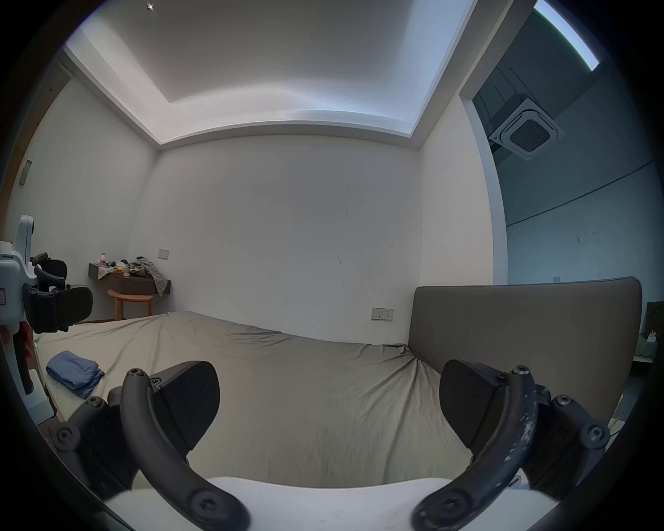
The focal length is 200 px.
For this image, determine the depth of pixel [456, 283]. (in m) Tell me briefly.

From where the picture was taken, pixel [456, 283] is about 1.00 metres away.

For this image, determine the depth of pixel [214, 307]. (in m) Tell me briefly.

From where the picture was taken, pixel [214, 307] is about 1.51 metres away.

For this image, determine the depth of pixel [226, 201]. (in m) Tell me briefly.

From where the picture was taken, pixel [226, 201] is about 1.61 metres away.

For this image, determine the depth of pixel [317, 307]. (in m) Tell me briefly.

From where the picture was taken, pixel [317, 307] is about 1.51 metres away.

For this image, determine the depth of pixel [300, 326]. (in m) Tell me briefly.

From where the picture was taken, pixel [300, 326] is about 1.50 metres away.

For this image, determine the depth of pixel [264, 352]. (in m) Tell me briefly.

From where the picture was taken, pixel [264, 352] is about 1.02 metres away.

